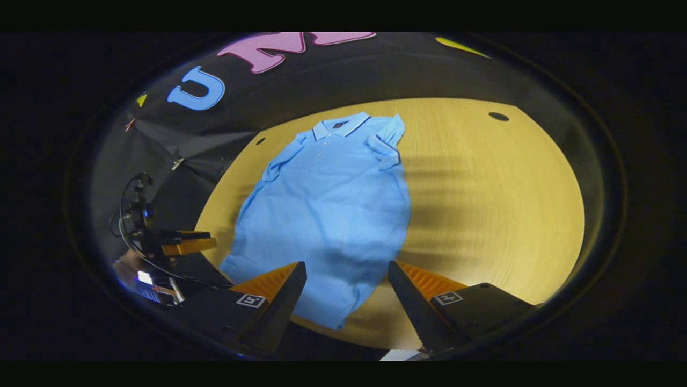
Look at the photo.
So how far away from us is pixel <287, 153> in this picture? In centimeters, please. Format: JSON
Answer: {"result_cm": 42.5}
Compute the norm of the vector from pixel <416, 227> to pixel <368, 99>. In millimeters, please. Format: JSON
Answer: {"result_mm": 503}
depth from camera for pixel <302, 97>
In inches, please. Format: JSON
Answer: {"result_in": 17.5}
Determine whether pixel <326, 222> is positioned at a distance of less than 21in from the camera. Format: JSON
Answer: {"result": true}
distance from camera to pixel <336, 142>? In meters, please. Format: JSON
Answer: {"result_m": 0.372}
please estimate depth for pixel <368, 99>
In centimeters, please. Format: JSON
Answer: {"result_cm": 43.4}
